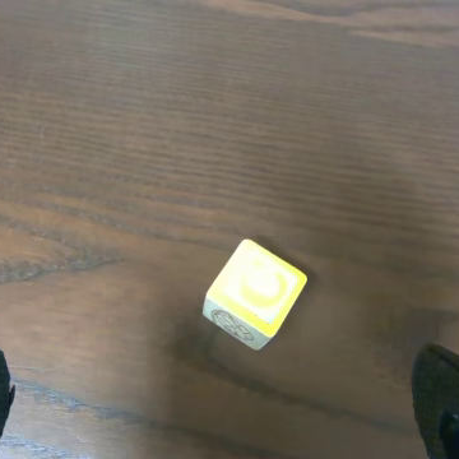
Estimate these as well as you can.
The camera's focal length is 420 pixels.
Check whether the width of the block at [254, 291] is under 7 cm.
yes
